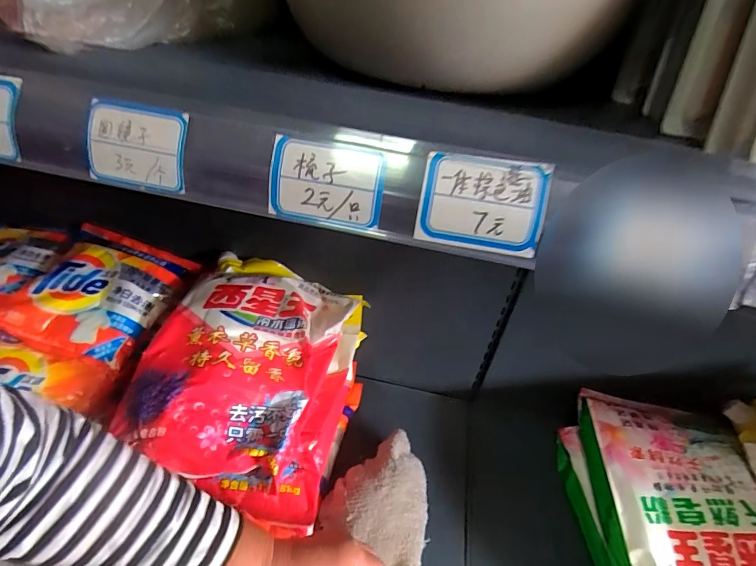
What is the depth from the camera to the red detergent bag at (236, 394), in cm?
53.3
